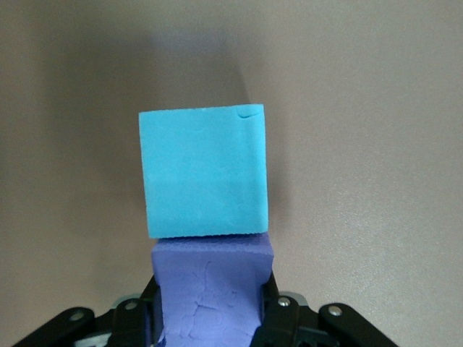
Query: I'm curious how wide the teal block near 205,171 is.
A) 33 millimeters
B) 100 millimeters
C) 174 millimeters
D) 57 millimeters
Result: D) 57 millimeters
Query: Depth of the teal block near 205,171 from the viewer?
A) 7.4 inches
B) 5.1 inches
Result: B) 5.1 inches
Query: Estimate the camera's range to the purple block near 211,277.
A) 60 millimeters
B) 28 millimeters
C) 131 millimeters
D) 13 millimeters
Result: C) 131 millimeters
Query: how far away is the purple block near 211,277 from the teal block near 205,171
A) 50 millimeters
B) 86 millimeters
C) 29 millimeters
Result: A) 50 millimeters
